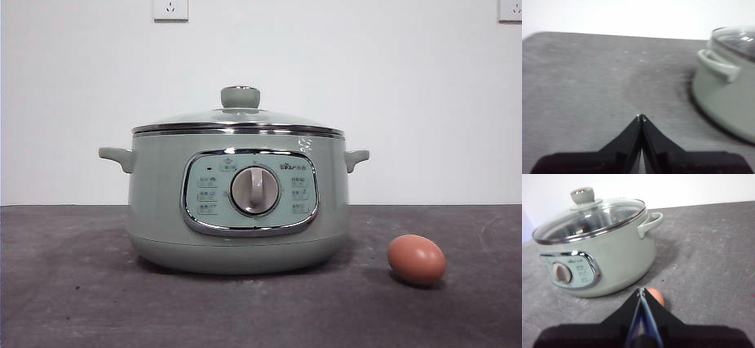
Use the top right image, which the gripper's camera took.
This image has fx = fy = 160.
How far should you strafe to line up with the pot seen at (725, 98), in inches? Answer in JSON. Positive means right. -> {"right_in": 5.2}
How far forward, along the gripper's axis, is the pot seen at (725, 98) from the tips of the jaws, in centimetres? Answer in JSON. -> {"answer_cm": 12.4}
